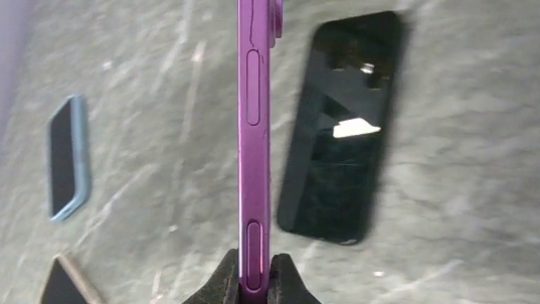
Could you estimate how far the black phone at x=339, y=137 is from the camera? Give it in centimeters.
Around 28.2cm.
